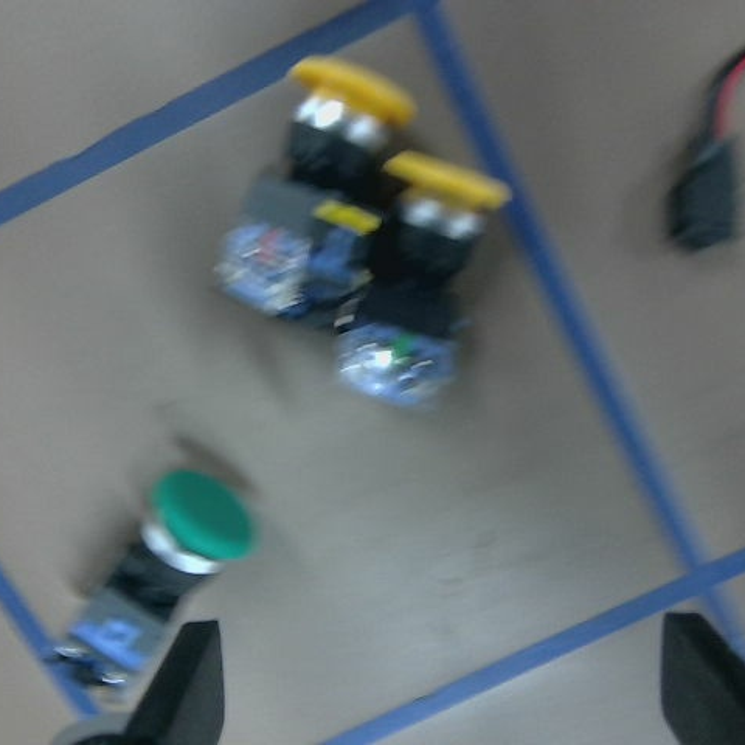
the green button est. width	3.7 centimeters.
